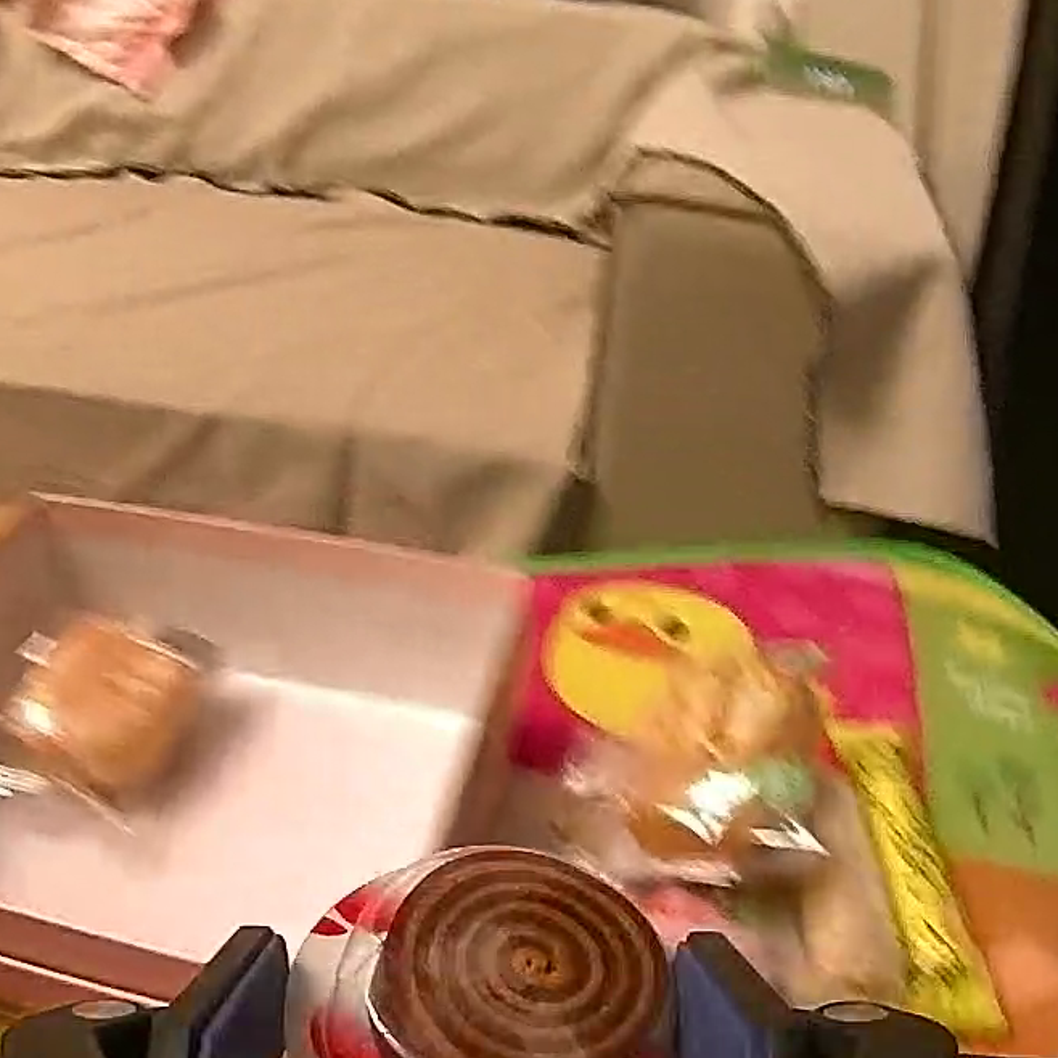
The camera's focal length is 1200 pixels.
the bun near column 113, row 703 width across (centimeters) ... 6.4
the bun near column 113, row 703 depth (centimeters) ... 39.8
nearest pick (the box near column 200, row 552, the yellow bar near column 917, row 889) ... yellow bar
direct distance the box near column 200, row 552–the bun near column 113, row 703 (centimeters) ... 7.2
